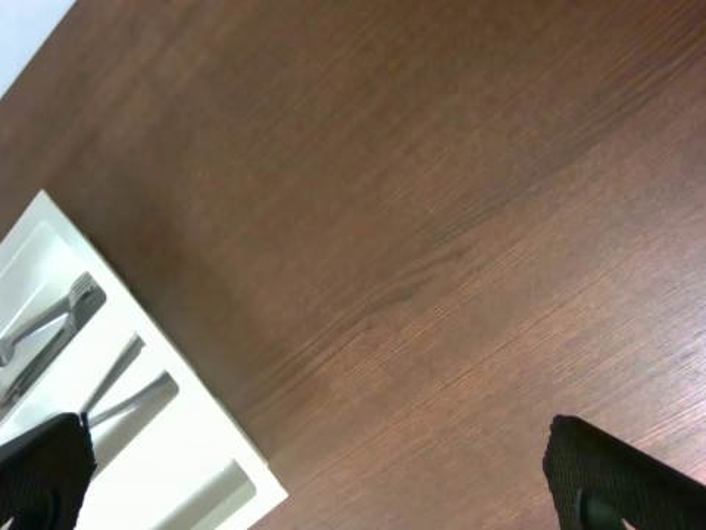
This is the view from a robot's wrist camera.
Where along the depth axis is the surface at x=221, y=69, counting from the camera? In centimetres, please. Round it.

41 centimetres.

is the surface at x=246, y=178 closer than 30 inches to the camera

Yes.

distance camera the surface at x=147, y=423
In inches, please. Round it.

17 inches.

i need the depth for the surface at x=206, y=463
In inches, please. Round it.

17 inches.

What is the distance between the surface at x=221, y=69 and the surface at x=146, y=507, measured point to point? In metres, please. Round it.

0.41 metres.

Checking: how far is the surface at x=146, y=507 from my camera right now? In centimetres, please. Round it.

44 centimetres.

